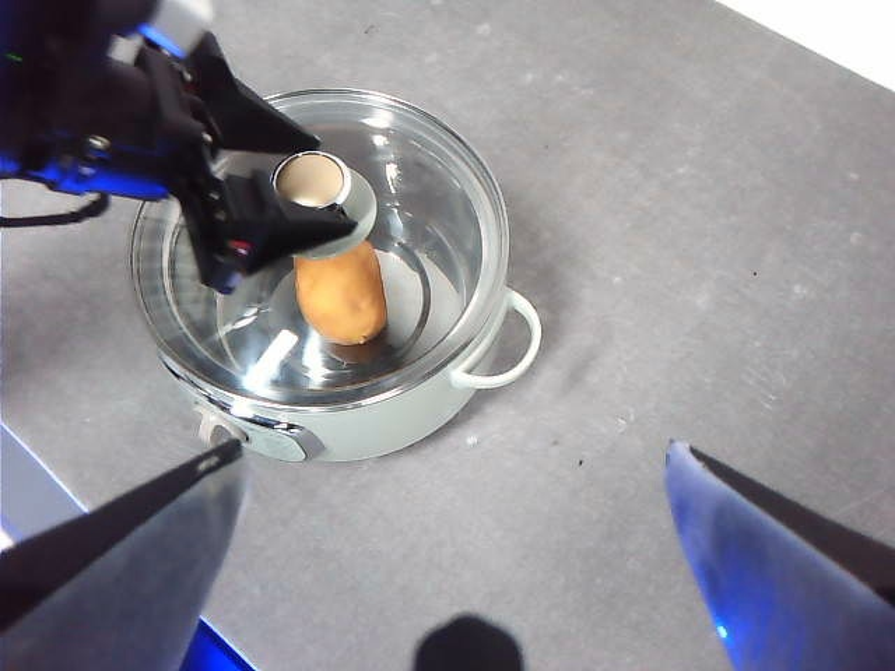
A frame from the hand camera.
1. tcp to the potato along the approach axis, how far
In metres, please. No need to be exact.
0.30 m.
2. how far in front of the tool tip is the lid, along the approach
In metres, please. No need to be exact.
0.31 m.
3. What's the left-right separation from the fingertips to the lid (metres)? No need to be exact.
Left by 0.15 m.
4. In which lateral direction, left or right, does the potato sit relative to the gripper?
Left.
